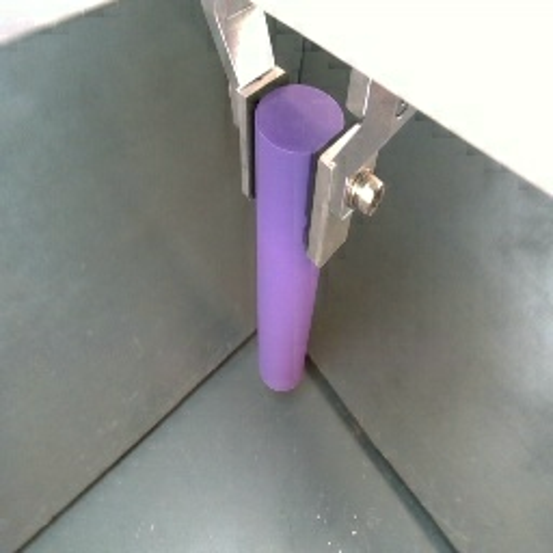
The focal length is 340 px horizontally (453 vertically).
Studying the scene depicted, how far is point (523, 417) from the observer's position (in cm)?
19.2

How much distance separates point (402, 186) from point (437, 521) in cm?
16.7

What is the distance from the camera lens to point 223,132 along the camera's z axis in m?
0.264

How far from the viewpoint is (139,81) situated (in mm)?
234

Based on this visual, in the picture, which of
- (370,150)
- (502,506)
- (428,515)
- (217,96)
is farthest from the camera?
(217,96)

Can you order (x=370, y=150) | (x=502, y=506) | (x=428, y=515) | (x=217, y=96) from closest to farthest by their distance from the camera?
1. (x=370, y=150)
2. (x=502, y=506)
3. (x=428, y=515)
4. (x=217, y=96)

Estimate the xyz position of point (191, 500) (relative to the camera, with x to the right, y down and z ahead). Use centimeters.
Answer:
(-5.5, 11.6, 23.4)

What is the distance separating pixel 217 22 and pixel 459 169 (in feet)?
0.562

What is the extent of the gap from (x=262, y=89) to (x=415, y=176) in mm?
141

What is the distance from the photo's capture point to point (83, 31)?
218 millimetres

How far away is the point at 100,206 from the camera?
22.7 centimetres

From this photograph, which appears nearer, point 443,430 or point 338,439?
point 443,430

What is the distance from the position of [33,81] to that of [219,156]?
122 millimetres

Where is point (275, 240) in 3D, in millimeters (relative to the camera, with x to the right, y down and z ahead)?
(2, -13, 153)

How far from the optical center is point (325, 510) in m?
0.229

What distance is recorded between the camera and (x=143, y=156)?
0.781 feet

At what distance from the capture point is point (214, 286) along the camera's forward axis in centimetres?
26.7

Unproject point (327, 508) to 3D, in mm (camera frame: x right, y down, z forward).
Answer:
(39, 118, 230)

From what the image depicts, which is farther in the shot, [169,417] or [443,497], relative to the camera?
[169,417]

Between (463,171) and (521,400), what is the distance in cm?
10.9

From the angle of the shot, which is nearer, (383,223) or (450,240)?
(450,240)

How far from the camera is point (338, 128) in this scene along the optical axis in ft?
0.420

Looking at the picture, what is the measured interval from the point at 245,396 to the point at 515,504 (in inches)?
7.06
